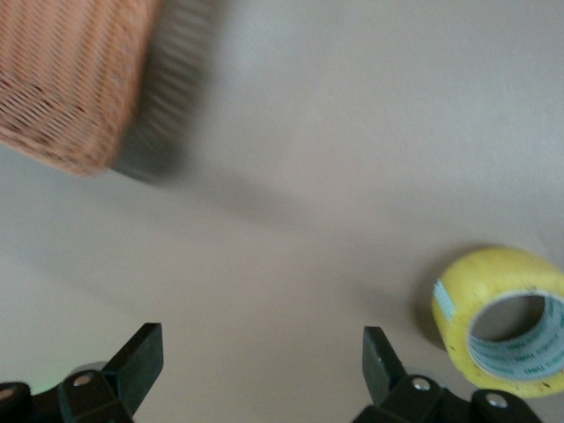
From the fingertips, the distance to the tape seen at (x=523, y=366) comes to 24 cm.
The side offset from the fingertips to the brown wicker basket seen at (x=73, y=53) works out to 18 cm left.
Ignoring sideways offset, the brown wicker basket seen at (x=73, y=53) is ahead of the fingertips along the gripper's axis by 15 cm.
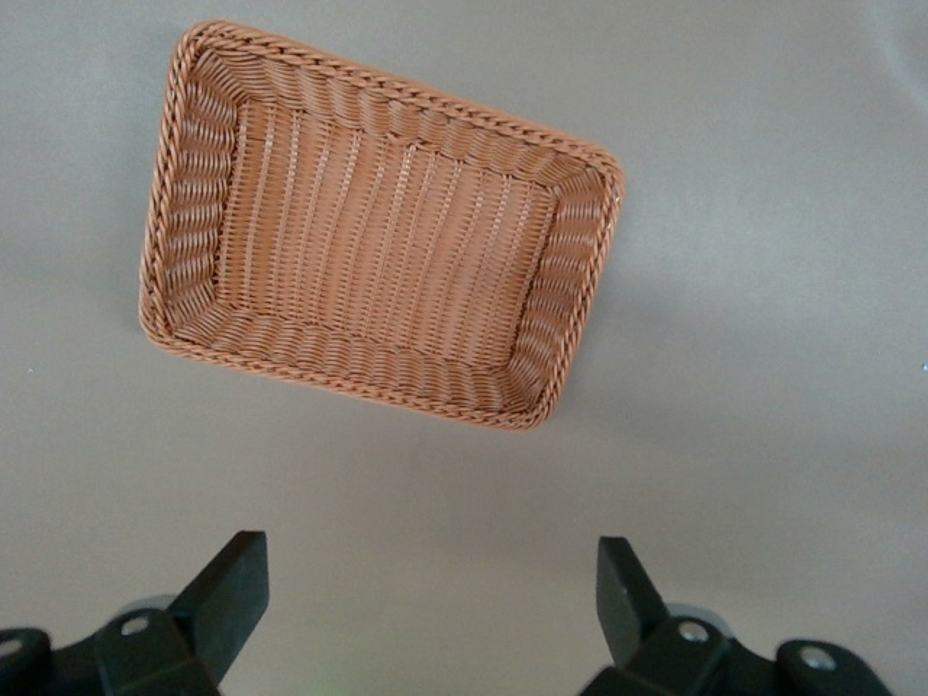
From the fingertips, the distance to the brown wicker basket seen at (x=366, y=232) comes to 37 cm.
